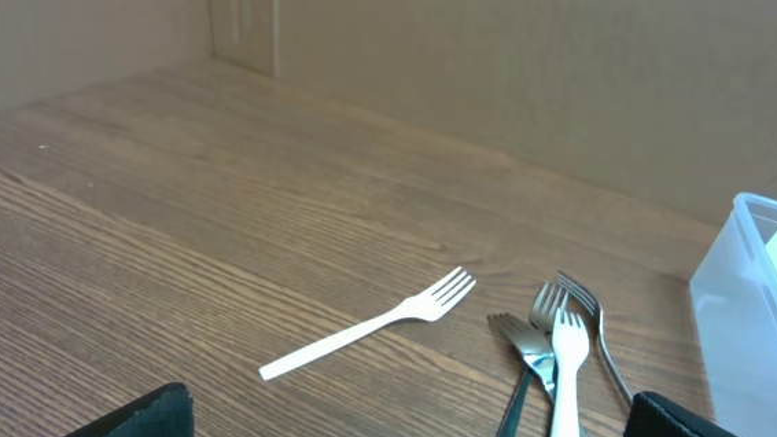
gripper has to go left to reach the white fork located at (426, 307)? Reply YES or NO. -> NO
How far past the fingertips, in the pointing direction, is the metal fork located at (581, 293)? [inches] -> 10.2in
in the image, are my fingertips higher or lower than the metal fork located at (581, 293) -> lower
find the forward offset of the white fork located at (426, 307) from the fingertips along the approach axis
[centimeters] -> 21.6cm
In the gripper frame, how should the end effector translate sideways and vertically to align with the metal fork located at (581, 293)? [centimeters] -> 14.6cm right, 13.3cm down
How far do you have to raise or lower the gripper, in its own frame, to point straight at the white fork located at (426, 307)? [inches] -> 4.7in down
